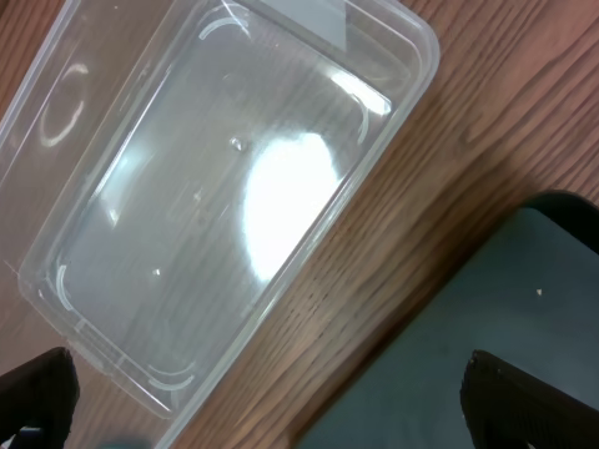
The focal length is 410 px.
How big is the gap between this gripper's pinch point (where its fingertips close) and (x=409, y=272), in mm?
215

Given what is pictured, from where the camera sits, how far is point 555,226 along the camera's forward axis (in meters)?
0.275

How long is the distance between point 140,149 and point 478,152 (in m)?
0.248

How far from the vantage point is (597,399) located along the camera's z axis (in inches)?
11.00

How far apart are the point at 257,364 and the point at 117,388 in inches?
4.98

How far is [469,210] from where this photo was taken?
0.933 ft

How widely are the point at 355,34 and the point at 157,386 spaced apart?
1.015 feet

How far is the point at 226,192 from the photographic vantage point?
303 mm

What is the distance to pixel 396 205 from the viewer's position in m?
0.290

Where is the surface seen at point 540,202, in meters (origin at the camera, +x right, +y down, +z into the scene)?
(0.156, -0.014, 0.275)

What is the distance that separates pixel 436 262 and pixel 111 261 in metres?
0.251

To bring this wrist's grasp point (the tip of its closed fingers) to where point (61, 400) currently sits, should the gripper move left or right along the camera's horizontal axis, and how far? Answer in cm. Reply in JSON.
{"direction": "left", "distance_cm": 4.5}

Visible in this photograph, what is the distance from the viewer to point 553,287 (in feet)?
0.912

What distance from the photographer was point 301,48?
28.9 centimetres

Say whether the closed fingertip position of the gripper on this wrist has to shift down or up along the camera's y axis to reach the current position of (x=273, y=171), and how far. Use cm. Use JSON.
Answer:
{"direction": "up", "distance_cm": 7.3}

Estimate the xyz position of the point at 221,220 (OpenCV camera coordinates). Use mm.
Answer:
(-60, -3, 305)

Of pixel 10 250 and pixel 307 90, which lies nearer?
pixel 307 90

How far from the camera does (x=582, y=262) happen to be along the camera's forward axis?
0.275 metres

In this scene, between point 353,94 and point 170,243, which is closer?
point 353,94

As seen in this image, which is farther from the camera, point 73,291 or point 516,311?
point 73,291

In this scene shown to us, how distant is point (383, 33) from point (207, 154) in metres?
0.151

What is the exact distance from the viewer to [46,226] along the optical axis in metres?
0.329

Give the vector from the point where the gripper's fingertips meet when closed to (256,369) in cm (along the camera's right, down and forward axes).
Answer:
(-2.6, 7.8, 21.8)

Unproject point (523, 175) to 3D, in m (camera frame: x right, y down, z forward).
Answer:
(0.147, -0.033, 0.277)

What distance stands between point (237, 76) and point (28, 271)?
9.75 inches
